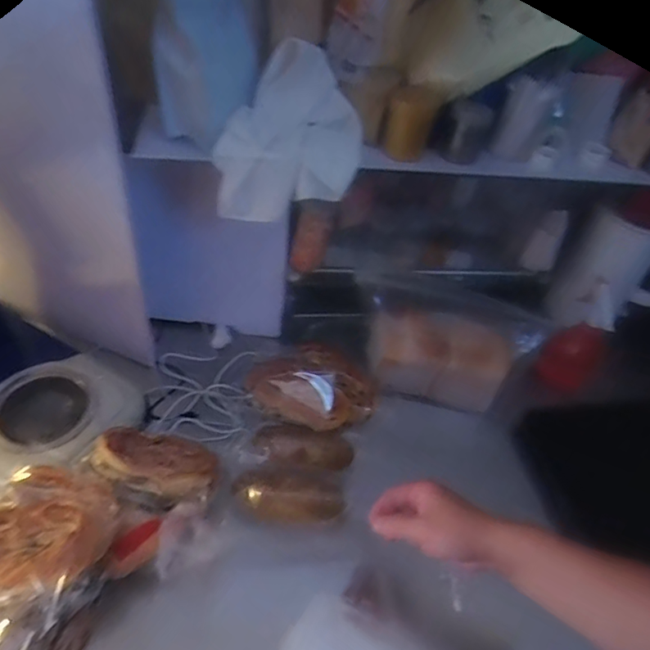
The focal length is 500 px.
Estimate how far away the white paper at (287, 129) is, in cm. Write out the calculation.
Opposite edges: (281, 42), (281, 217)
Physical size ≈ 22.7 cm
Size in pixels = 217 - 42 = 175 px
Depth = focal length · physical size / size in pixels = 500 · 22.7 / 175 = 64.9 cm
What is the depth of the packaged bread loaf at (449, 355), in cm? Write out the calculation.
Opposite edges: (370, 326), (511, 366)
Physical size ≈ 24.0 cm
Size in pixels = √((511 - 370)² + (366 - 326)²) = 147 px
Depth = focal length · physical size / size in pixels = 500 · 24.0 / 147 = 81.6 cm
